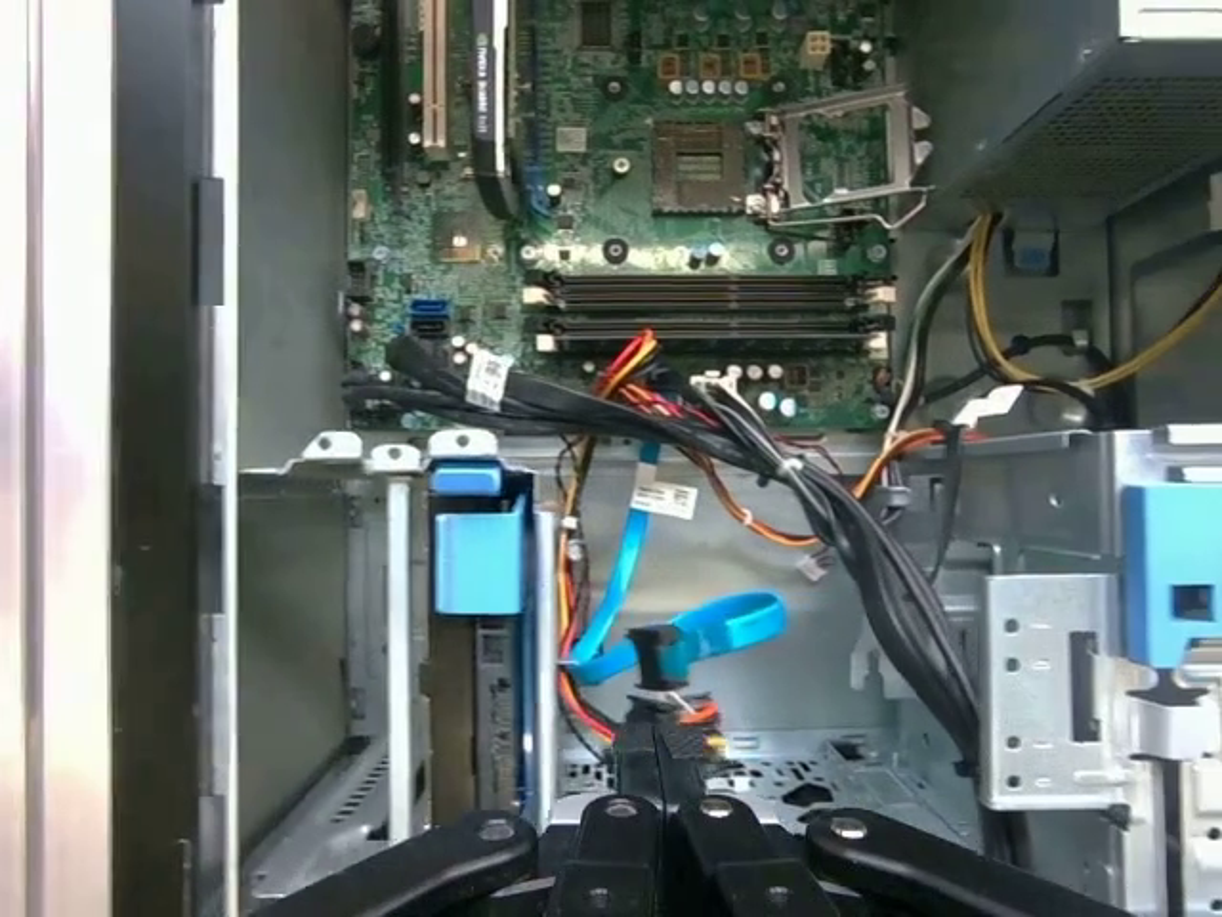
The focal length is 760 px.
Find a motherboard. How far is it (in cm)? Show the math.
Position in the image: (583, 172)
Opposite edges: (351, 202), (906, 217)
Span in pixels = sqrt((906 - 351)**2 + (217 - 202)**2) = 555 px
Actual span ~ 24.4 cm
Depth = focal length * actual span / span in pixels = 760 * 24.4 / 555 = 33.4 cm
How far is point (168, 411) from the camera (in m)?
0.179
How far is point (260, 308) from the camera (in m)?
0.244
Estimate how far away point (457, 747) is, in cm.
20.0
